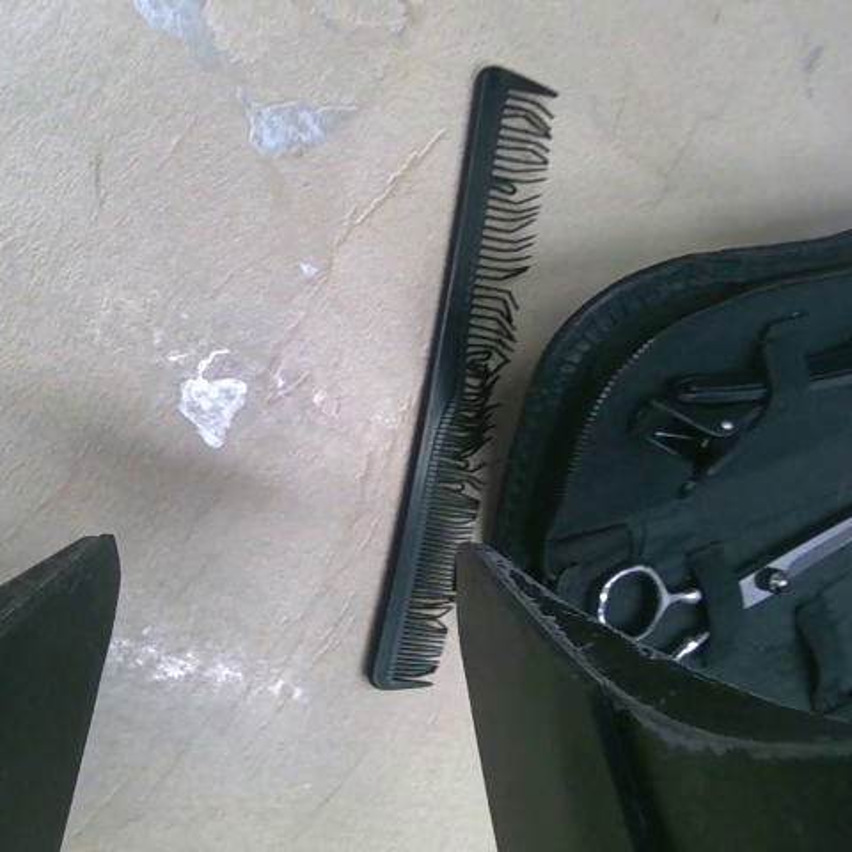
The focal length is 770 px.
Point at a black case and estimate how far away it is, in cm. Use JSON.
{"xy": [831, 639], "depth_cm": 27.9}
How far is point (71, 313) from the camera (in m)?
0.170
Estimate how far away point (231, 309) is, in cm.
18.4
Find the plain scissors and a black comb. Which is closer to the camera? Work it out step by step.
Plain scissors: pixel (774, 575), depth: about 25.8 cm
Black comb: pixel (503, 173), depth: about 20.8 cm
Comparison: 20.8 < 25.8
Closer to the camera: black comb
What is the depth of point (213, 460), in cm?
18.7
